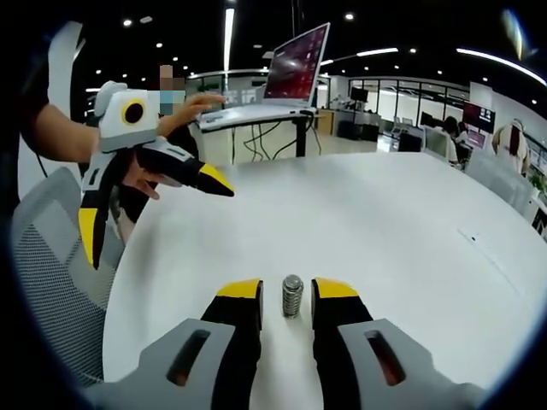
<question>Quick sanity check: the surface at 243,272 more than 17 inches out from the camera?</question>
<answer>No</answer>
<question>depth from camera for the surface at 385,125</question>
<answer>177.3 inches</answer>
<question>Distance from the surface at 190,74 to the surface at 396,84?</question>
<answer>247.4 inches</answer>
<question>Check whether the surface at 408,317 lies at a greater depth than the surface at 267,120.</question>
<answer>No</answer>
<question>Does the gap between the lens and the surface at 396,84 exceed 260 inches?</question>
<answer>No</answer>
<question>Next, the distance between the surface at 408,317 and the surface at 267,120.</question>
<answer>16.4 inches</answer>
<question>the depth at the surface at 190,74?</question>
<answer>157.9 inches</answer>
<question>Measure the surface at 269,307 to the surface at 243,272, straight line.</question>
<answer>2.2 inches</answer>
